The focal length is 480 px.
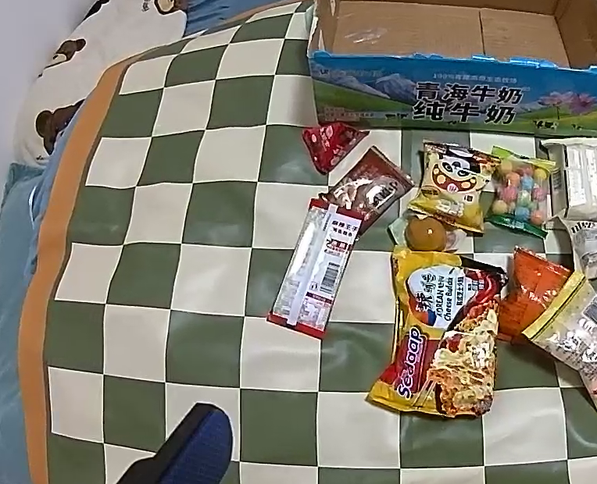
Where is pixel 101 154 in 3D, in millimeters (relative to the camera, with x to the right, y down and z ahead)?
(-258, -111, 574)

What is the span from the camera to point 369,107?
49.4 cm

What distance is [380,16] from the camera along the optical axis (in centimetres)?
60.2

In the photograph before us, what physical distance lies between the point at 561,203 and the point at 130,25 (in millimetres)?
1215

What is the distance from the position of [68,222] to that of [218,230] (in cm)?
19.8

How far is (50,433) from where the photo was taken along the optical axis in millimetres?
456

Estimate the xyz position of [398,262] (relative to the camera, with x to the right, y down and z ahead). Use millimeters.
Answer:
(100, 21, 474)

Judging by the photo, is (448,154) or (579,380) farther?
(448,154)

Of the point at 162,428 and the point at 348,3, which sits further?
the point at 348,3

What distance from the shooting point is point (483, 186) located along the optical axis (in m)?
0.472

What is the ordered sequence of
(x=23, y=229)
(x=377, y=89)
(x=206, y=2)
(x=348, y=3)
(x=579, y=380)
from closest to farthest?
1. (x=579, y=380)
2. (x=377, y=89)
3. (x=348, y=3)
4. (x=23, y=229)
5. (x=206, y=2)

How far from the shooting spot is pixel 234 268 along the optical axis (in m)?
0.495

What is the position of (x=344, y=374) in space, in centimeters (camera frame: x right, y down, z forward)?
(4.1, 12.5, 44.4)

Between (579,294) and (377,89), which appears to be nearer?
(579,294)

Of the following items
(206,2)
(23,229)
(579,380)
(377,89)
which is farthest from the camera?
(206,2)

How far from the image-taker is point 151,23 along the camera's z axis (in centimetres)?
121.8

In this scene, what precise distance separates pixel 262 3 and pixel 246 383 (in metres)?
1.128

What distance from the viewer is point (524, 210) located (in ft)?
1.501

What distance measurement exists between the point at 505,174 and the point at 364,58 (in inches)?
7.61

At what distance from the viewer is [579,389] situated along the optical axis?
1.262ft

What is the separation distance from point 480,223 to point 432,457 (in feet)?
0.789

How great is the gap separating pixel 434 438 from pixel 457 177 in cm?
26.4

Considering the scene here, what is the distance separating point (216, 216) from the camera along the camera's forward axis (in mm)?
518
